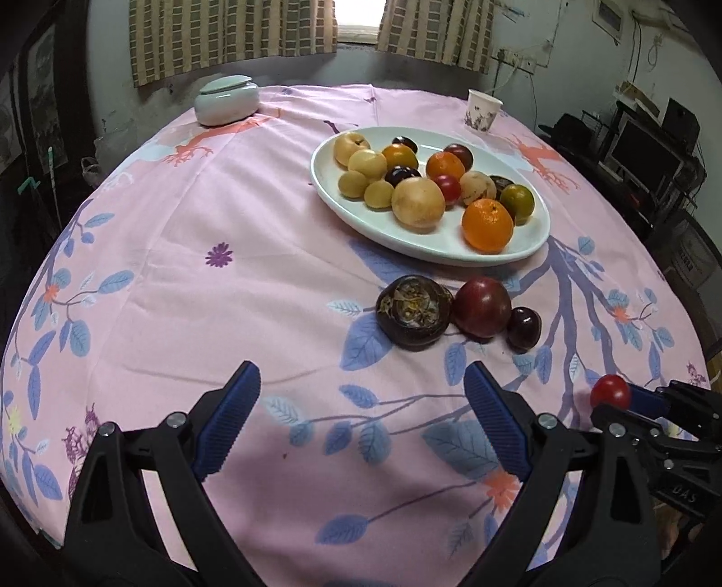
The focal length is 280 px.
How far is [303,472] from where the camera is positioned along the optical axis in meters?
0.118

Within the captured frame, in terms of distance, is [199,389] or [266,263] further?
[266,263]

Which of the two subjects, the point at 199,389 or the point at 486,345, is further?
the point at 486,345

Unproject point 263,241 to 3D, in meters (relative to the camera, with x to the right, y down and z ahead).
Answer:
(-0.081, -0.037, 0.217)

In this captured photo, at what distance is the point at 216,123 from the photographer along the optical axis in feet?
1.349

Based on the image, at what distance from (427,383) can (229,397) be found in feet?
0.368

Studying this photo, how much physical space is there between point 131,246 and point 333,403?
24.5cm

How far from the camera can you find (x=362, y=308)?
0.601 feet

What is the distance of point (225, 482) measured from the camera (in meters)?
0.106

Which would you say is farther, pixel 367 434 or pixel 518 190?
pixel 518 190

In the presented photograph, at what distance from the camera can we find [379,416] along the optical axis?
0.140 m

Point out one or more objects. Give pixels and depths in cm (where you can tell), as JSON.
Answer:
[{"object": "white oval plate", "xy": [343, 208]}, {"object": "small red fruit", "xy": [610, 392]}, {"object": "lidded pale ceramic jar", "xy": [227, 100], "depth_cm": 38.4}, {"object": "dark red plum", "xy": [482, 306], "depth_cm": 15.5}, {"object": "paper cup", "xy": [483, 111], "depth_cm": 41.5}]

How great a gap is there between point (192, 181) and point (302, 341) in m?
0.259

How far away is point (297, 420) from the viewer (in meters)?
0.136

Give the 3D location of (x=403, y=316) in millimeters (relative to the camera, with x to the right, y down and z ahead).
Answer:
(24, 17, 159)

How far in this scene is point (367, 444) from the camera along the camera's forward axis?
130 millimetres

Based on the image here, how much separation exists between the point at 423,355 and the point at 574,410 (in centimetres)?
12.6

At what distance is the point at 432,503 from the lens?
0.107 m
